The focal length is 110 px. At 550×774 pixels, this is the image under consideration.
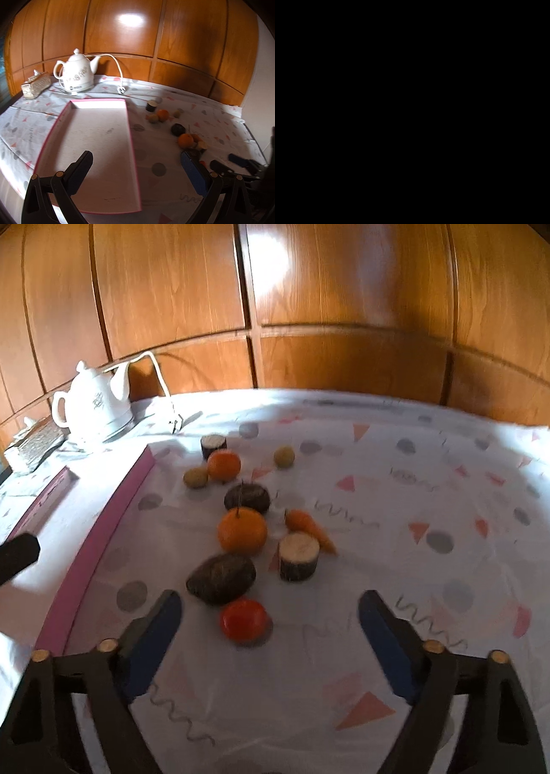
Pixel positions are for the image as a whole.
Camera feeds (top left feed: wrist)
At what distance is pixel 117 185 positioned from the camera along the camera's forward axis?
0.504 feet

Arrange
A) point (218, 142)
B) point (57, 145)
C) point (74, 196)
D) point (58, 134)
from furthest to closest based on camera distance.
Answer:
point (218, 142)
point (58, 134)
point (57, 145)
point (74, 196)

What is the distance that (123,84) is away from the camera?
0.503 m

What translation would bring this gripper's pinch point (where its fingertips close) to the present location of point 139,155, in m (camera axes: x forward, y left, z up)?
(0.082, -0.007, -0.038)

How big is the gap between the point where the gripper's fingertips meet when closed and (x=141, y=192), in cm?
9.1

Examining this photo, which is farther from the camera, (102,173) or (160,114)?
(160,114)

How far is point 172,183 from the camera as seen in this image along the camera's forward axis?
0.168 meters

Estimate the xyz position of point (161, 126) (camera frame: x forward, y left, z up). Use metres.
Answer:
(0.301, -0.071, -0.020)

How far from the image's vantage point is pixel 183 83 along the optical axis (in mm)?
515

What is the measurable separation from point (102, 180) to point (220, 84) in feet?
2.439

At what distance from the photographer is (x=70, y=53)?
0.438 metres

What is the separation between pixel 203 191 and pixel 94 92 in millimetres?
440

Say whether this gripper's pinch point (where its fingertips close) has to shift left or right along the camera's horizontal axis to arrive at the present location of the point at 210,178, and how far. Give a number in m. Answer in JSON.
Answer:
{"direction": "right", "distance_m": 0.057}

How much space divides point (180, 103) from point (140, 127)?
23.0 cm

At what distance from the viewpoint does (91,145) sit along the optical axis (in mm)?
210

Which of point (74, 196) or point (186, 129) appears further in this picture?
point (186, 129)

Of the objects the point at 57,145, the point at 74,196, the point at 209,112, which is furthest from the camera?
the point at 209,112

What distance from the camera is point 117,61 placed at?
47.2cm

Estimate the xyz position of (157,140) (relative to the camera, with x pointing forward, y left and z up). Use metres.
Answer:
(0.254, -0.053, -0.051)

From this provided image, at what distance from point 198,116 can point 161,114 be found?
0.654 ft

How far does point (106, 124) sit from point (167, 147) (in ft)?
0.554

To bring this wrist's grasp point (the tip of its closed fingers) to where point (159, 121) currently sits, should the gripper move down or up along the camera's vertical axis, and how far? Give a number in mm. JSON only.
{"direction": "up", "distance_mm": 29}

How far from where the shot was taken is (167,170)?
19.1 cm

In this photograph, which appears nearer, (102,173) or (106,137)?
(102,173)

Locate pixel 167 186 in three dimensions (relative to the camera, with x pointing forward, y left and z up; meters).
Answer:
(0.162, -0.057, -0.123)

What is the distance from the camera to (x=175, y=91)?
20.67 inches

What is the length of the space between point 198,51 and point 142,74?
33.5 cm
